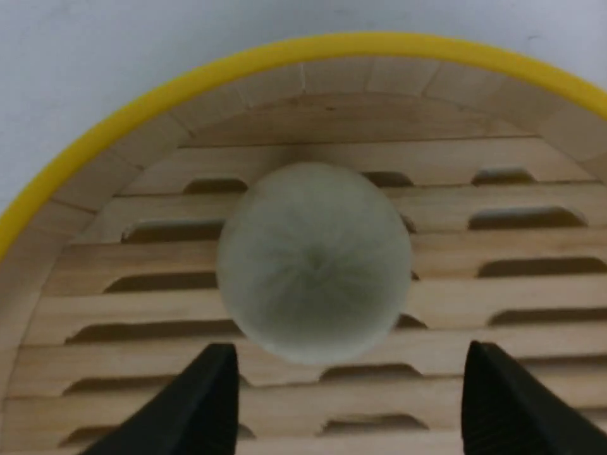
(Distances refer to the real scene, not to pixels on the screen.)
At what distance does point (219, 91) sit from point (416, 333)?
9.2 cm

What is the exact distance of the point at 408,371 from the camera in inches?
6.65

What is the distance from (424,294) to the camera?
0.564ft

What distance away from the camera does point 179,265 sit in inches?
6.84

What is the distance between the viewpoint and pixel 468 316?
0.170m

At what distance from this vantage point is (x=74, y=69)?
213 mm

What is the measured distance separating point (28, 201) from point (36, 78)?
8.2 centimetres

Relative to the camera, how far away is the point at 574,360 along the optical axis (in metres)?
0.171

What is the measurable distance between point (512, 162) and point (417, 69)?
0.042 meters

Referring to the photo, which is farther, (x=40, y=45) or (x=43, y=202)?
(x=40, y=45)

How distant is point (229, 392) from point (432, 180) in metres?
0.096

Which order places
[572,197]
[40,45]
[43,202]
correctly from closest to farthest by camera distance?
[43,202]
[572,197]
[40,45]

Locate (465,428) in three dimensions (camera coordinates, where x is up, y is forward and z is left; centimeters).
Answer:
(-4.1, 11.6, -3.3)

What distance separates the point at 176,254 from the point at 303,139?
0.052 meters

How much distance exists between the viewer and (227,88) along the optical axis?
0.547ft

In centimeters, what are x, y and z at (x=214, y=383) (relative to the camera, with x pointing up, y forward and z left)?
(-2.8, 10.2, 1.6)

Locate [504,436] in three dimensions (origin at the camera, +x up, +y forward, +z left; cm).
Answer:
(-3.5, 9.4, -3.4)

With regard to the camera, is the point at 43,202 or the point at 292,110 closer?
the point at 43,202

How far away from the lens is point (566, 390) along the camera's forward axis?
169mm

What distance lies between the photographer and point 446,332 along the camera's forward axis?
170 mm

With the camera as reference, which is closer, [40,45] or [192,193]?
[192,193]

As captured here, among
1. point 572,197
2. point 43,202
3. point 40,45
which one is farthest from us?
point 40,45
